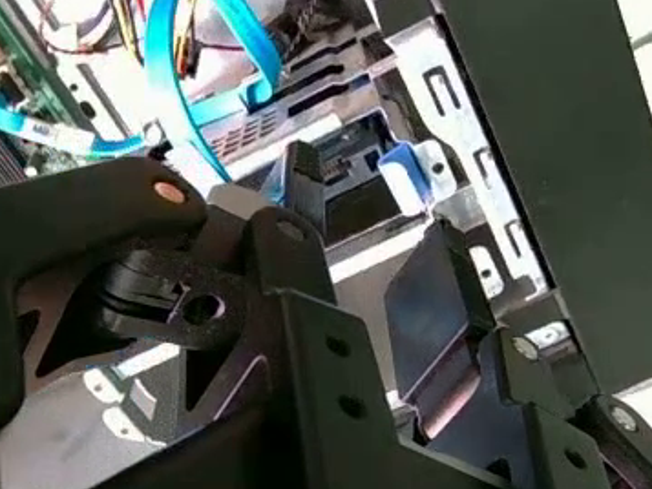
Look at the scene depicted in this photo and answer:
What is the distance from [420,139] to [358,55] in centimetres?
6.6

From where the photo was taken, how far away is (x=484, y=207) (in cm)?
18.7

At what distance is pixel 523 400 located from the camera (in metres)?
0.110

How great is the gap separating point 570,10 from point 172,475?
0.445 feet

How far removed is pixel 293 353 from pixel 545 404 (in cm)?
5.0

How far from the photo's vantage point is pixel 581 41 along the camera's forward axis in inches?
6.45

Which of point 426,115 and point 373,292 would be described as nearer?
point 426,115

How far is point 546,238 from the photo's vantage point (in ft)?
0.608

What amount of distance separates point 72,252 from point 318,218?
5.5 cm

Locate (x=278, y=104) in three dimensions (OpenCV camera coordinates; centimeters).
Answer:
(-1.6, -4.5, 23.8)

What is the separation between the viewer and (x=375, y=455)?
77mm

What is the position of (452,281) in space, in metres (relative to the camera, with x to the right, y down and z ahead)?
(0.024, 0.007, 0.141)

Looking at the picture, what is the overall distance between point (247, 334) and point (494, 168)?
0.334ft

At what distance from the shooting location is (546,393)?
0.118m

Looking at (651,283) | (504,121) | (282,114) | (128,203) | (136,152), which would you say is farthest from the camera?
(136,152)

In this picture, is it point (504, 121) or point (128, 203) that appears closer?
point (128, 203)

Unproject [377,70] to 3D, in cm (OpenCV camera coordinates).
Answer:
(1.6, -5.3, 22.4)

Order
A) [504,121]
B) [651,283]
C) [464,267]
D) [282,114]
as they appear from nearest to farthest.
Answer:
[464,267] → [504,121] → [651,283] → [282,114]

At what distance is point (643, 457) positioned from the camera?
11.1 centimetres

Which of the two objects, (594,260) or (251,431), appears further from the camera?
(594,260)

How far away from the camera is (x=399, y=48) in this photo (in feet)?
0.554

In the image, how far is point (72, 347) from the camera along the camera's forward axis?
0.098 meters

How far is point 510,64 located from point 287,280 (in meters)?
0.089
